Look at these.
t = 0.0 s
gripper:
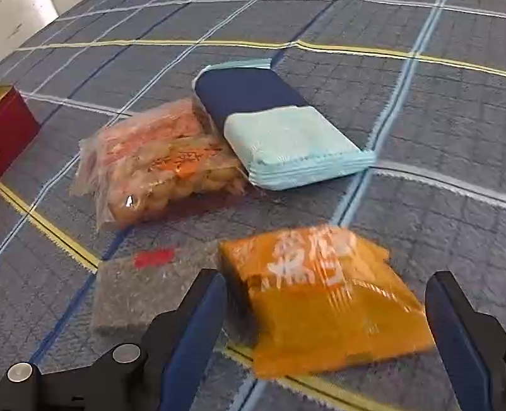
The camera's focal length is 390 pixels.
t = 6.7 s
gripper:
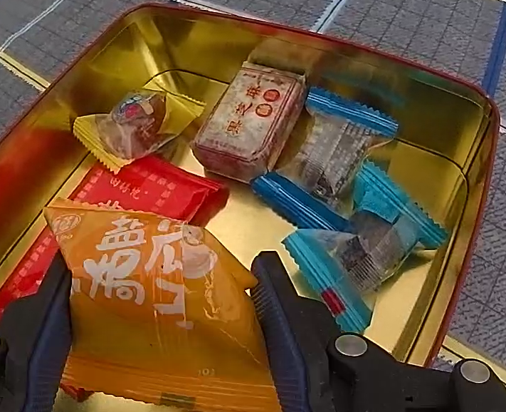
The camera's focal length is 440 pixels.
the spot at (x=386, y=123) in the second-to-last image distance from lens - 21.0 cm
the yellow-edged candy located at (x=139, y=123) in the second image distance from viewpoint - 18.6 cm
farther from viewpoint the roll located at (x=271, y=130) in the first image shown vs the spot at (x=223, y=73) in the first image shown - The spot at (x=223, y=73) in the first image shown
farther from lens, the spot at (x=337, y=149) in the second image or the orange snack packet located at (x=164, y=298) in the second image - The spot at (x=337, y=149) in the second image
